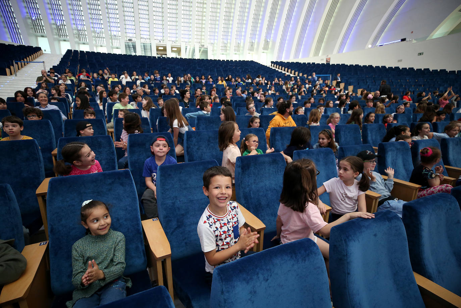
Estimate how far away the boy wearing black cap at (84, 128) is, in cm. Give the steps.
Edges: (76, 130), (93, 130)
Actual size ≈ 18.5 cm
Apparent size = 93 - 76 = 17 px
Focal length ≈ 230 px
Distance = focal length × actual size / apparent size = 230 × 18.5 / 17 = 250.3 cm
